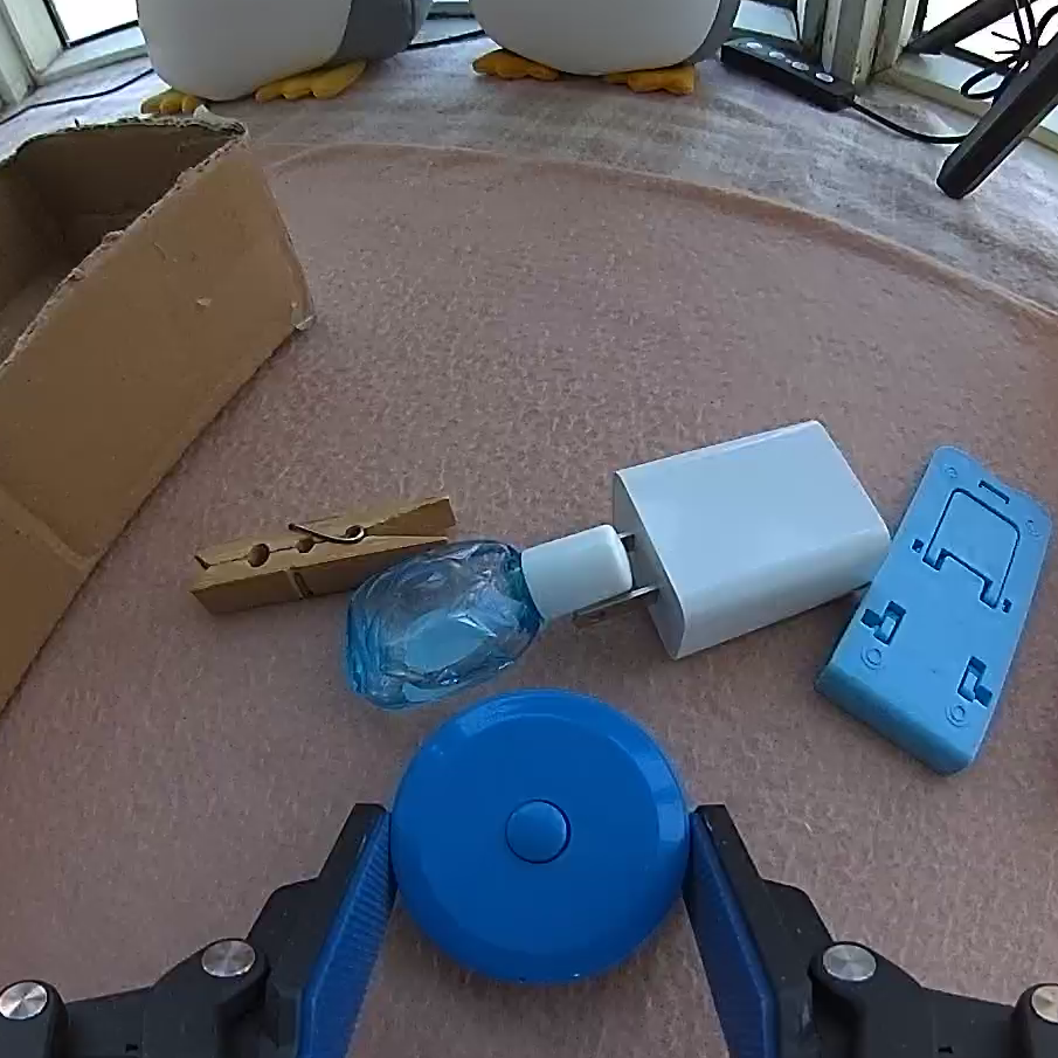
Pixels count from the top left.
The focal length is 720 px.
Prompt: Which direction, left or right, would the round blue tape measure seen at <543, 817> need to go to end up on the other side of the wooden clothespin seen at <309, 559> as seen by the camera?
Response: Left

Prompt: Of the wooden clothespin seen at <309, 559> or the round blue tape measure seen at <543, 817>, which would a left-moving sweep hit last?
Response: The wooden clothespin

